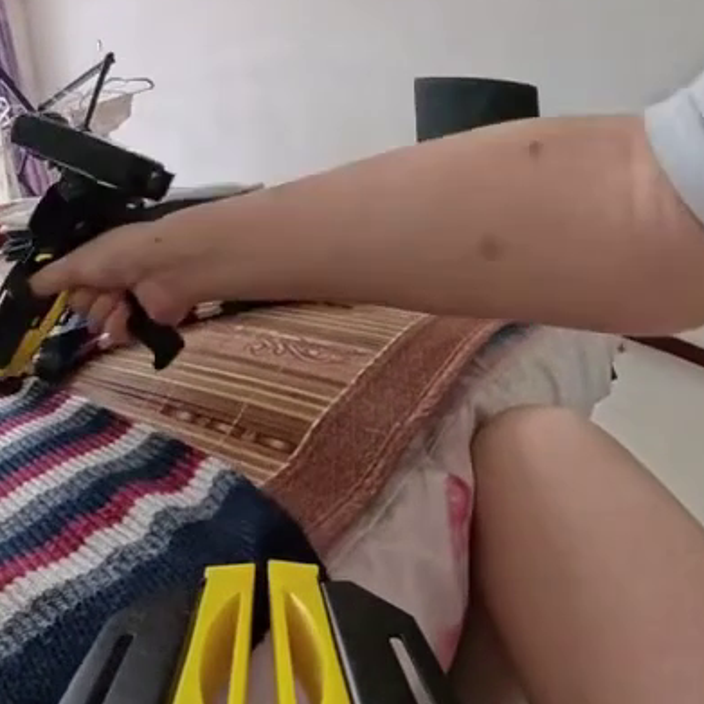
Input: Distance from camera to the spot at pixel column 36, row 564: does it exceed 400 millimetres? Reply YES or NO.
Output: NO
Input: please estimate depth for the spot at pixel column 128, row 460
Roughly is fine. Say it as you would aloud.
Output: three hundred fifty-seven millimetres
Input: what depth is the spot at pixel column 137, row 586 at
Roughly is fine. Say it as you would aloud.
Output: two hundred forty-three millimetres
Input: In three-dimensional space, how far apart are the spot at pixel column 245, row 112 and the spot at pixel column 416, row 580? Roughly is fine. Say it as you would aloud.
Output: three thousand seven hundred eleven millimetres
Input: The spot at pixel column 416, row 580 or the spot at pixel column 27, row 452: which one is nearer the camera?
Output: the spot at pixel column 416, row 580
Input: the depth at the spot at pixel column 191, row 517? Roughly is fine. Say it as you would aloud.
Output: two hundred ninety-five millimetres
